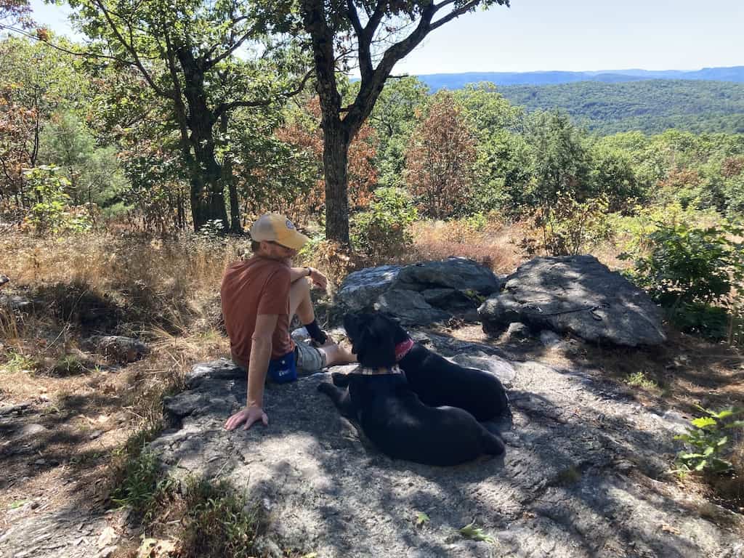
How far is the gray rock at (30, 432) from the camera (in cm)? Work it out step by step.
Edges: (14, 436), (46, 428)
Physical size ~ 22.3 cm
Apparent size = sqrt((46 - 14)**2 + (436 - 428)**2) = 33 px
Focal length ~ 490 px
Depth = focal length * physical size / apparent size = 490 * 22.3 / 33 = 331.1 cm
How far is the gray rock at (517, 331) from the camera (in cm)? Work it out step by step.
Edges: (505, 334), (532, 334)
Physical size ~ 29.8 cm
Apparent size = 532 - 505 = 27 px
Depth = focal length * physical size / apparent size = 490 * 29.8 / 27 = 540.8 cm
